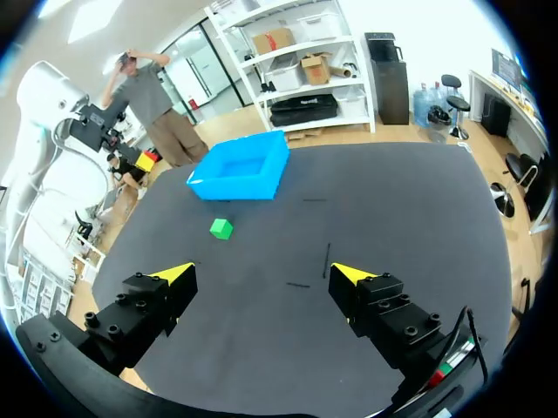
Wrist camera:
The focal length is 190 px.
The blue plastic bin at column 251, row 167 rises 0.073 m from the table.
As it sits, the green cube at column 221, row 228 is 0.027 m tall.
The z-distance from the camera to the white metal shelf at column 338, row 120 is 1.582 m.
